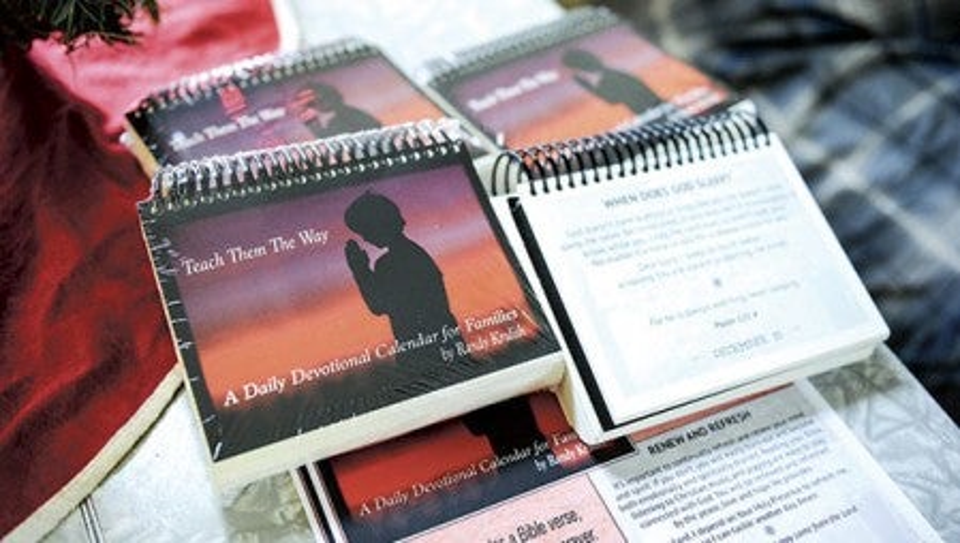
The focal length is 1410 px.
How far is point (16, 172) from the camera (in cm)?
58.0
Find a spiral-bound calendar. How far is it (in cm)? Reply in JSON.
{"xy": [341, 293], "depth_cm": 50.3}
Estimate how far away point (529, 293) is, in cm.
52.0
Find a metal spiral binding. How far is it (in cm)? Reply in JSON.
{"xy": [298, 163], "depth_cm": 52.7}
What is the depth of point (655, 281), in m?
0.54
